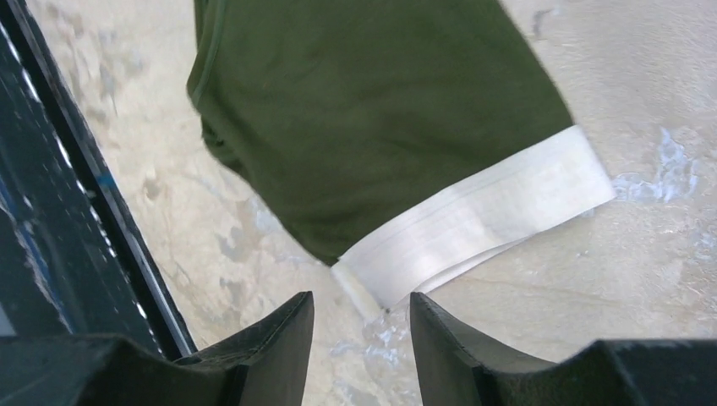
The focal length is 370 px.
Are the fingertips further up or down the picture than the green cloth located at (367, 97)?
In the picture, the fingertips appear further down.
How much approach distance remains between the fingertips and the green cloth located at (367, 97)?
Looks like 85 millimeters.
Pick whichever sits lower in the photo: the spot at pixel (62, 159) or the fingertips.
The fingertips are lower in the photo.
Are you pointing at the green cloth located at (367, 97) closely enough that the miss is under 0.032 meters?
No
